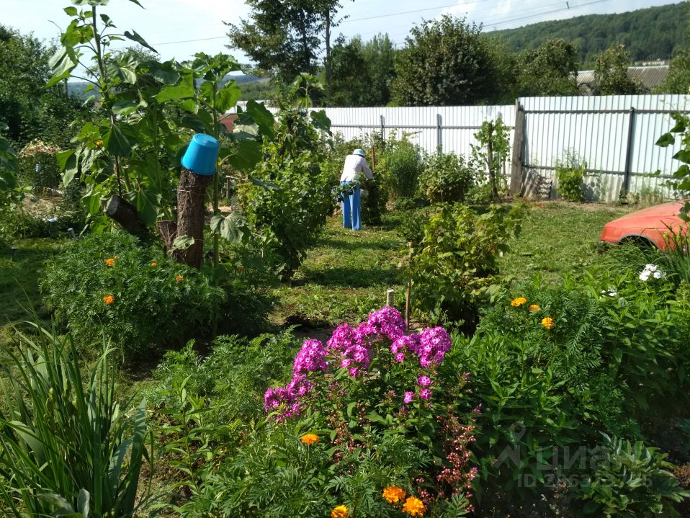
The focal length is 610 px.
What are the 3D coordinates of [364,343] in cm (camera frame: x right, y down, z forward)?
(9, 40, 289)

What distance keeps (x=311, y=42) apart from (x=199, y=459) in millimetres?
31044

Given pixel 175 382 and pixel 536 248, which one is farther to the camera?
pixel 536 248

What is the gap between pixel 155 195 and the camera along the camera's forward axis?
17.6ft

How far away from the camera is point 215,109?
509cm

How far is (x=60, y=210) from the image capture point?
9573 millimetres

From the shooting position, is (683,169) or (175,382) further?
(683,169)

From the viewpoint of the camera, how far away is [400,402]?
8.91ft

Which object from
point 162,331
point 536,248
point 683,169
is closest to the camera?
point 162,331

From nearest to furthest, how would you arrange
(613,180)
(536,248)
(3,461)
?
(3,461) < (536,248) < (613,180)

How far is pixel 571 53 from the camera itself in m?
33.4

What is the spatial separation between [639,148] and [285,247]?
8.12 metres

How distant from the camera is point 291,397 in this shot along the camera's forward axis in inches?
110

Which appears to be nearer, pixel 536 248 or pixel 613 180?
pixel 536 248

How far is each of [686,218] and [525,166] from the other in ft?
28.2

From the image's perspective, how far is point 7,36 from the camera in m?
26.9

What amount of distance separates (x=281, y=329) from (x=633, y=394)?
3021 millimetres

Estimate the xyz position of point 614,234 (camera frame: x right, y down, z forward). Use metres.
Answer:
(2.96, -0.27, 6.64)

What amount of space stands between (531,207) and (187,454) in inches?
402

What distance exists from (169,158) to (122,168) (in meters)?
0.56

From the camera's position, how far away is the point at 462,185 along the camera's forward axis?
12.4 meters

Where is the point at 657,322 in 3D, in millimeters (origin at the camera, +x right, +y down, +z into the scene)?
(1755, 355, 3399)

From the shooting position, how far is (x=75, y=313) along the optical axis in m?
4.58
